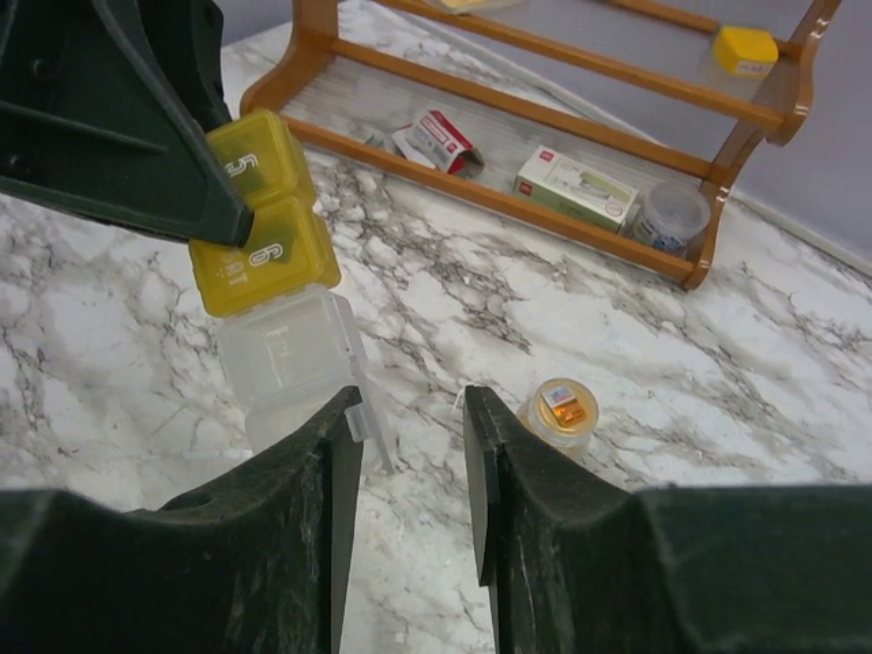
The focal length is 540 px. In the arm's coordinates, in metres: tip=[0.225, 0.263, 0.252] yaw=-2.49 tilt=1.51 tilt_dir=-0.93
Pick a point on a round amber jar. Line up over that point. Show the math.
Round amber jar: at (562, 412)
Going straight down, the gripper lands at: (389, 579)
Gap right in the image ≈ 0.095 m
Gap up in the image ≈ 0.072 m
Image right, in the arm's axes = (cos(yaw), sin(yaw)) = (cos(-2.49), sin(-2.49)) = (-0.795, -0.606)
Image up, in the arm's axes = (-sin(yaw), cos(yaw)) = (0.606, -0.795)
Move = gap right × image right + gap up × image up = 0.095 × (-0.795, -0.606) + 0.072 × (0.606, -0.795) = (-0.032, -0.115) m
Goal = tip + move = (0.225, 0.263) + (-0.032, -0.115) = (0.193, 0.148) m
Distance to move = √((-0.032)² + (-0.115)²) = 0.119 m
Lined up to begin with (within 0.02 m)? 0.119 ≥ 0.02, so no
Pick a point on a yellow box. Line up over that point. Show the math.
Yellow box: at (266, 245)
Going straight down, the gripper lands at: (389, 579)
Gap right in the image ≈ -0.046 m
Gap up in the image ≈ 0.045 m
Image right, in the arm's axes = (cos(yaw), sin(yaw)) = (cos(-2.49), sin(-2.49)) = (-0.795, -0.606)
Image up, in the arm's axes = (-sin(yaw), cos(yaw)) = (0.606, -0.795)
Move = gap right × image right + gap up × image up = -0.046 × (-0.795, -0.606) + 0.045 × (0.606, -0.795) = (0.064, -0.008) m
Goal = tip + move = (0.225, 0.263) + (0.064, -0.008) = (0.289, 0.255) m
Distance to move = √(0.064² + (-0.008)²) = 0.064 m
Lined up to begin with (within 0.02 m)? 0.064 ≥ 0.02, so no
